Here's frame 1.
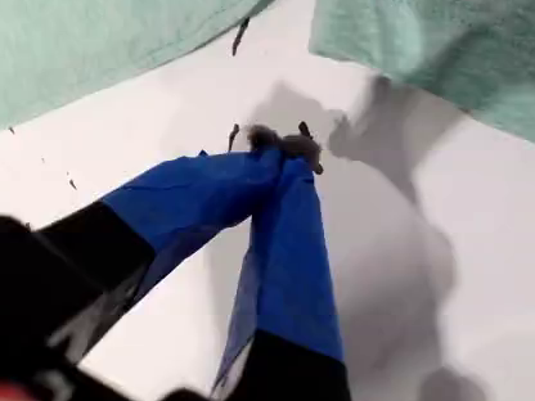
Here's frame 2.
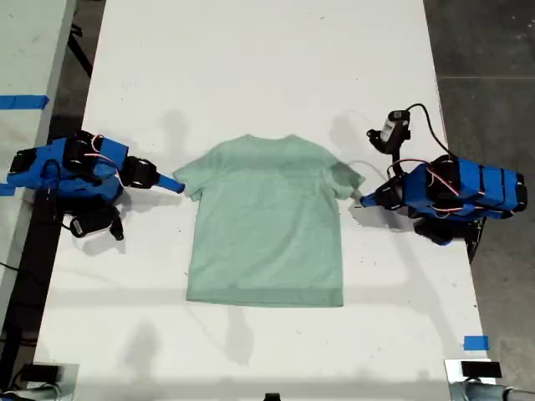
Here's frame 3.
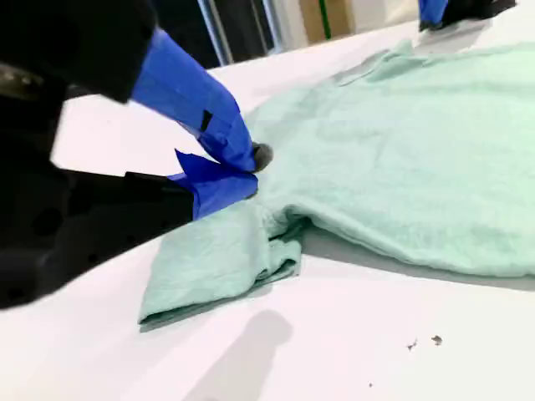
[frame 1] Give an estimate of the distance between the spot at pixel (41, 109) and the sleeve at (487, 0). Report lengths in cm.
15.4
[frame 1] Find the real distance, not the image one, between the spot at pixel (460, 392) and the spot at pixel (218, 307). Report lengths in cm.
7.7
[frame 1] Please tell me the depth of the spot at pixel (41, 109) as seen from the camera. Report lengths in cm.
22.5
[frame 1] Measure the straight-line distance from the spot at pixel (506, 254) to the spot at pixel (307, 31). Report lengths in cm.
7.6
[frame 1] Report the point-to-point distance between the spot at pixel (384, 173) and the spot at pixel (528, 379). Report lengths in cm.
6.1
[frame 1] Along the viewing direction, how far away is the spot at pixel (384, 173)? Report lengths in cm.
16.4
